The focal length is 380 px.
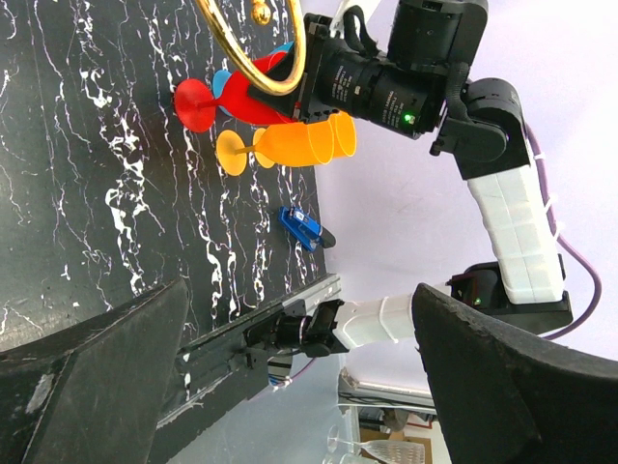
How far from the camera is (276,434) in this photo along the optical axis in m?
0.690

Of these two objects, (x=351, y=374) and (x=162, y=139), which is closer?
(x=162, y=139)

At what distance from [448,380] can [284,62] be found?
35.9 centimetres

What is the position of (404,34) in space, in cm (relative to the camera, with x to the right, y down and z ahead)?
(8.1, -16.0, 29.9)

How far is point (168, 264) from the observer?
49.5 centimetres

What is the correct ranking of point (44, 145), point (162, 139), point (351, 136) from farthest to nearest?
point (351, 136) → point (162, 139) → point (44, 145)

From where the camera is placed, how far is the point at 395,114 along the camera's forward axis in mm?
336

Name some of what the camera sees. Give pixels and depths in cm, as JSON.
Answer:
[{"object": "small blue clip", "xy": [303, 228], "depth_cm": 76.1}]

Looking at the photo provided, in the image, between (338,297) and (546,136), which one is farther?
(338,297)

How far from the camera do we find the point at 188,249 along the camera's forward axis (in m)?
0.528

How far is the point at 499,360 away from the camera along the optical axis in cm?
8.0

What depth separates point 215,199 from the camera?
1.912 ft

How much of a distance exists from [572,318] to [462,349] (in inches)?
15.41

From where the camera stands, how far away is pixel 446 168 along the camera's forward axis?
0.789m

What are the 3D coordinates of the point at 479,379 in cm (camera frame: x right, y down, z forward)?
(4.2, 3.5, 8.9)

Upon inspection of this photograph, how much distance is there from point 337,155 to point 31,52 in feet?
1.365

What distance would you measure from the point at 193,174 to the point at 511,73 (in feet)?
2.008

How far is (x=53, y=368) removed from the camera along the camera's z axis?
6.9 cm
